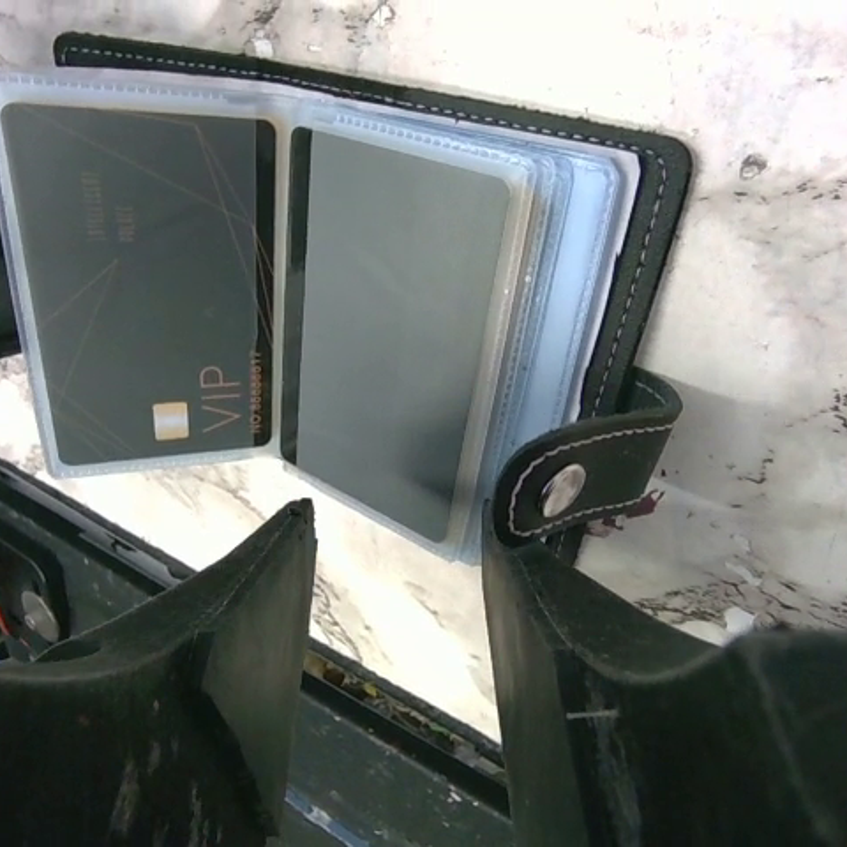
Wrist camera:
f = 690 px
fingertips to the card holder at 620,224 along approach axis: 2.8 centimetres
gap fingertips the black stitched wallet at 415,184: 6.9 centimetres
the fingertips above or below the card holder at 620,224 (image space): below
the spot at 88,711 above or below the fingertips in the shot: below
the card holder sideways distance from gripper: 4.2 centimetres right
